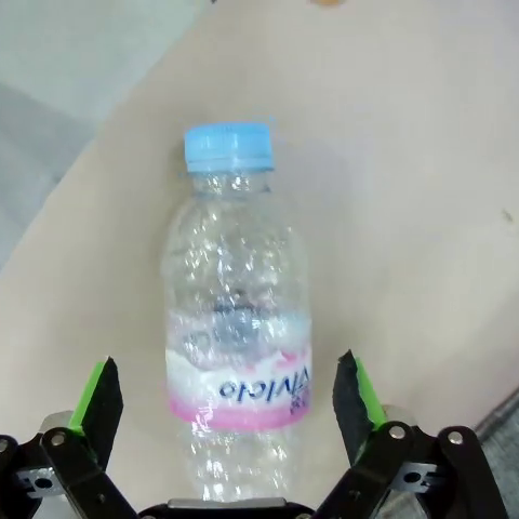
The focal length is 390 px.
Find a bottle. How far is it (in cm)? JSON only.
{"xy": [235, 269], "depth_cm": 12.6}
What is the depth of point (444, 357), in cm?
17.5
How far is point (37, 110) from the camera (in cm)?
100.5
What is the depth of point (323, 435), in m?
0.193
